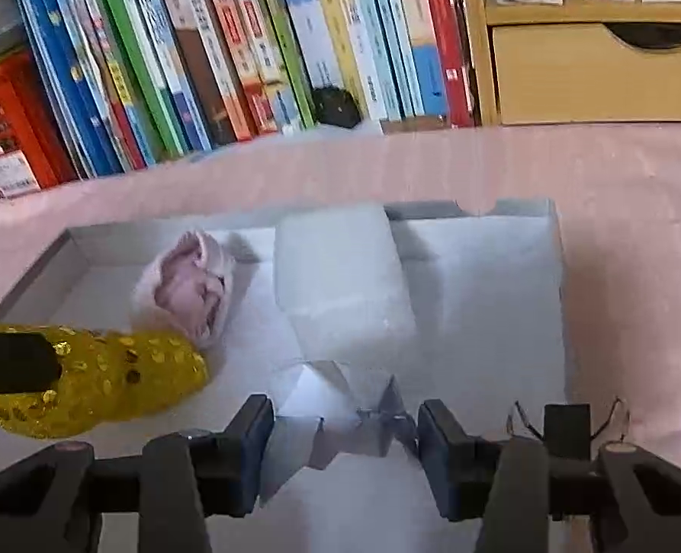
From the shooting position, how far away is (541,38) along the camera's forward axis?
1.084 ft

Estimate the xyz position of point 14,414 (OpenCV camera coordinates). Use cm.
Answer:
(-10.9, 4.6, 16.5)

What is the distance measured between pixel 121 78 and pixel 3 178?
17.2 centimetres

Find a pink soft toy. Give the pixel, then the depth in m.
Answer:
[191,291], 0.267 m

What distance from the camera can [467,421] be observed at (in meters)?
0.204

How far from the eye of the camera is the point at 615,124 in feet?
1.143

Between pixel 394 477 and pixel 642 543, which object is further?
pixel 394 477

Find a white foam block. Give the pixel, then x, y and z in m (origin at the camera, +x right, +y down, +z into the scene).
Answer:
(344, 283), at (0.001, 0.003, 0.206)

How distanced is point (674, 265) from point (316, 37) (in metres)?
0.317

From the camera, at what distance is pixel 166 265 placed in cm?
26.3

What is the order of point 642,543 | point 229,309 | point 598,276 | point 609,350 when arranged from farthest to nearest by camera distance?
point 229,309 > point 598,276 > point 609,350 > point 642,543

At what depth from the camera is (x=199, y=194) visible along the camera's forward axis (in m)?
0.404

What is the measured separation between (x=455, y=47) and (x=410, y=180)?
4.10 inches

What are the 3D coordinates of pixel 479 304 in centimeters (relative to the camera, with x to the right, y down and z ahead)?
(6.2, 1.2, 24.9)

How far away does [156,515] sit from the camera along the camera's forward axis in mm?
68

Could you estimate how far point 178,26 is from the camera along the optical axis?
41.5cm

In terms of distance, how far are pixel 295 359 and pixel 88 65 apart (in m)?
0.332

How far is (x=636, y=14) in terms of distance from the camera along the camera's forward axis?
1.007 feet

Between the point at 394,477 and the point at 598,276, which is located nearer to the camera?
the point at 394,477
